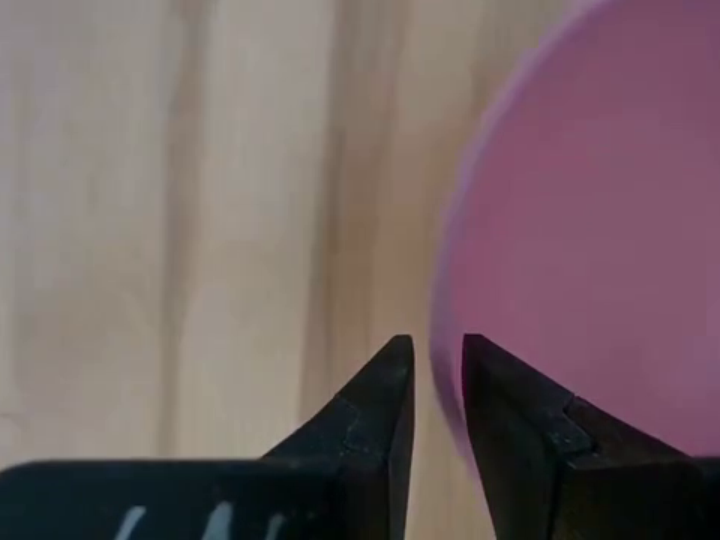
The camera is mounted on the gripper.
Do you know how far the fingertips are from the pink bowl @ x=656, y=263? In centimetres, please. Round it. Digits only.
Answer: 8
